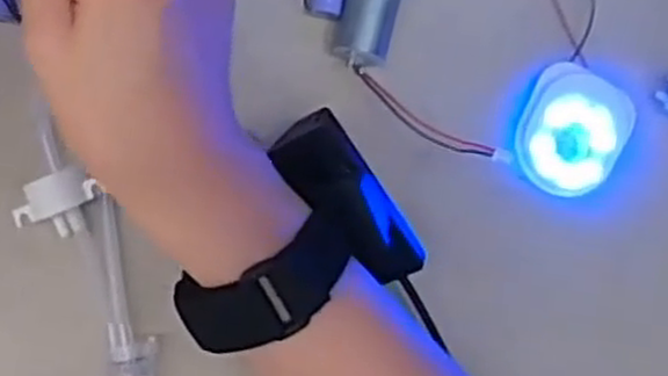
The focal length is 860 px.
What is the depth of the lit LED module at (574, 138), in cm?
39.0
